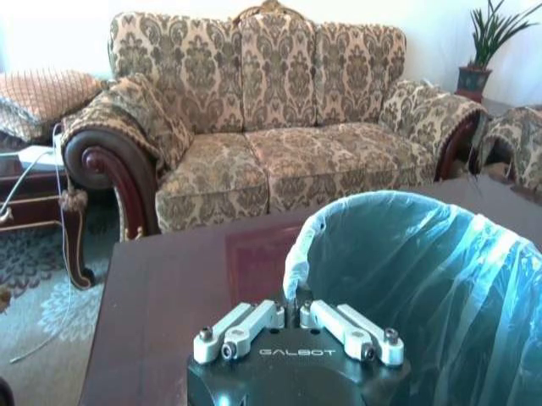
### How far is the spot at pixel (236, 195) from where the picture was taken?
Approximately 1.31 metres.

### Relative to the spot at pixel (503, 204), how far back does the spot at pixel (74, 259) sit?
The gap is 0.21 metres.

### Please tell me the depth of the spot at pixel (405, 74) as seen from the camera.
Roughly 2.48 metres from the viewpoint.

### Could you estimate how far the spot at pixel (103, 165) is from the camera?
Roughly 1.12 metres from the viewpoint.

